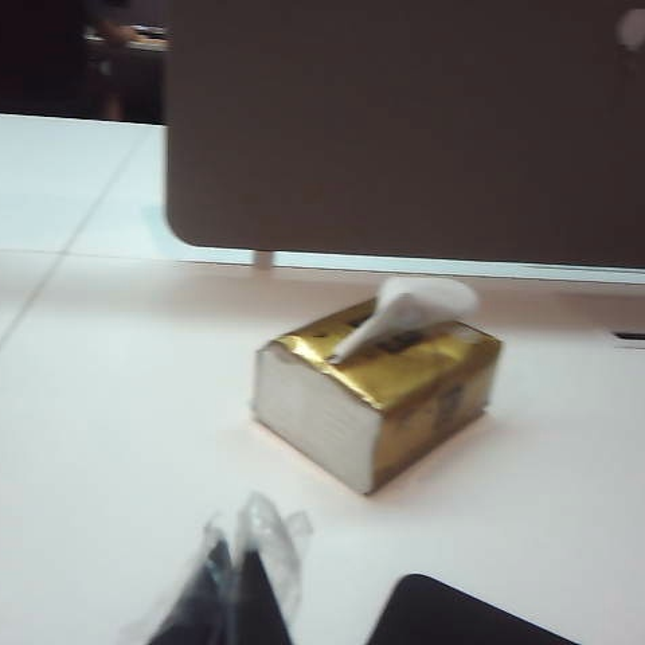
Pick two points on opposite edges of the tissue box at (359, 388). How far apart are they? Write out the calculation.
Real size ≈ 13.5 cm
Endpoints: (288, 440), (453, 322)
Size in pixels = √((453 - 288)² + (440 - 322)²) = 203 px
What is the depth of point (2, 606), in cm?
26.5
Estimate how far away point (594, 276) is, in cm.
69.0
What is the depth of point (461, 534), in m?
0.325
